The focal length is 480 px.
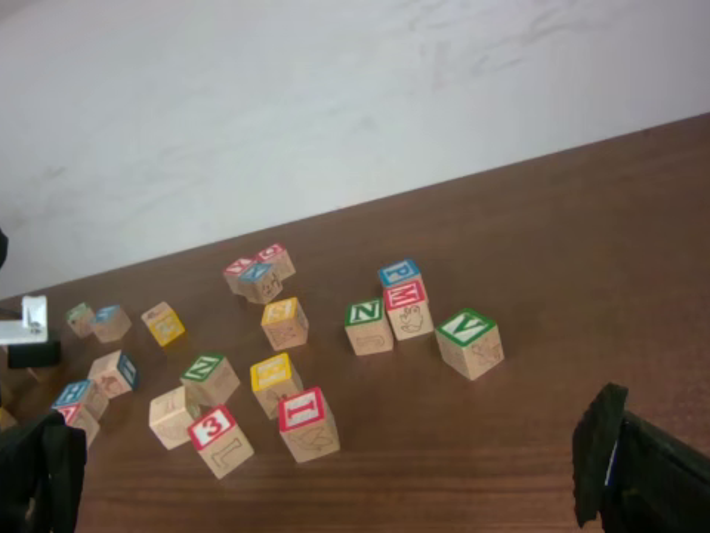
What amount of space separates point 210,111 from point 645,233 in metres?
0.48

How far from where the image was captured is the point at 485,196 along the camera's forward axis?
0.55 metres

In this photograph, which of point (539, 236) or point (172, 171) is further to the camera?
point (172, 171)

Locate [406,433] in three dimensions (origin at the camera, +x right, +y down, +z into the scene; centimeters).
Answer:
(3.2, 10.5, 30.7)

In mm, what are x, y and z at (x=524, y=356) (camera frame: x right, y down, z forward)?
(112, 60, 332)

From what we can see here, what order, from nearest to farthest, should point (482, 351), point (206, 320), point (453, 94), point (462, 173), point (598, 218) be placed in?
point (482, 351), point (598, 218), point (206, 320), point (453, 94), point (462, 173)

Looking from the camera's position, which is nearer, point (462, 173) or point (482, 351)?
point (482, 351)

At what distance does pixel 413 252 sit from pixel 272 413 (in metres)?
0.22

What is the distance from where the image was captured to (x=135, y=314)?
1.880 feet

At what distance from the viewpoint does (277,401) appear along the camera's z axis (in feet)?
1.12

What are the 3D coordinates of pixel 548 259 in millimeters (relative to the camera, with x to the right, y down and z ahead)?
(158, -6, 415)

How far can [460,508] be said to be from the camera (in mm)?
256

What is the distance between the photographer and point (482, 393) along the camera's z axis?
0.32 metres

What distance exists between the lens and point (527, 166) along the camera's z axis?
57.5 centimetres

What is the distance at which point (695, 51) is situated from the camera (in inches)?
20.37

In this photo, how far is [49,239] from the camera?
72.1 centimetres

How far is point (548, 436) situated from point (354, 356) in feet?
0.50

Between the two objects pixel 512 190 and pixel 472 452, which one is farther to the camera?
pixel 512 190

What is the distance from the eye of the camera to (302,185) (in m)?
0.63

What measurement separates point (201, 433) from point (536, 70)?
0.49m

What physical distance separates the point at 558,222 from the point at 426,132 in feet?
0.66

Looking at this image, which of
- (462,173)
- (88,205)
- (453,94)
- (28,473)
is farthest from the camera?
(88,205)

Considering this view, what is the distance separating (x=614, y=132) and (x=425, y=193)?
216mm
